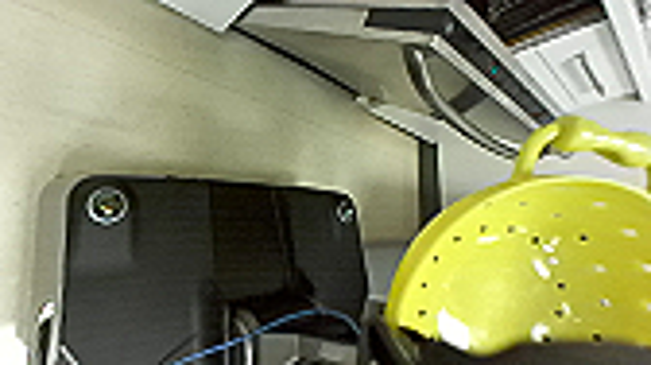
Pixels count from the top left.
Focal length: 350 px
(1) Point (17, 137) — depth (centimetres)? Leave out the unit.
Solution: 70.7
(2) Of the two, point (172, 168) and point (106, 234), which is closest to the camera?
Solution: point (106, 234)
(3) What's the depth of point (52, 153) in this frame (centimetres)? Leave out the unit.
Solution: 74.0
